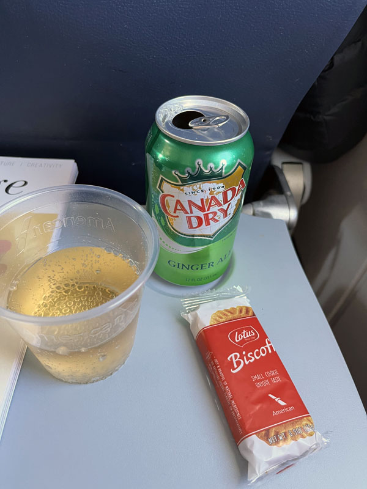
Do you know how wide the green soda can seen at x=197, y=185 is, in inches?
Roughly 2 inches
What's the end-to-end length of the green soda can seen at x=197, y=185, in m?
Roughly 0.11 meters
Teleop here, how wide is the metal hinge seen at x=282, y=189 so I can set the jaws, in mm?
Roughly 44 millimeters
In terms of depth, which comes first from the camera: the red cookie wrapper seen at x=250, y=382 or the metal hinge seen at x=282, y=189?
The red cookie wrapper
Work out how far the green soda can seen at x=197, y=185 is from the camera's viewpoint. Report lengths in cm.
Roughly 29 centimeters
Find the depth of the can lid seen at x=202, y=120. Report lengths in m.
Roughly 0.30 meters
